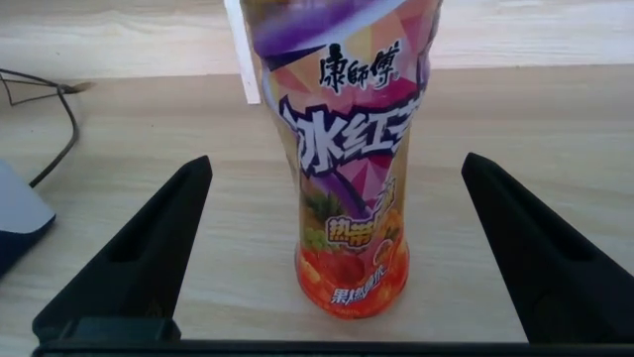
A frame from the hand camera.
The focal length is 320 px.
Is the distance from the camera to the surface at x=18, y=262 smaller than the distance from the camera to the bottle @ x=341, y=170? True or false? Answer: false
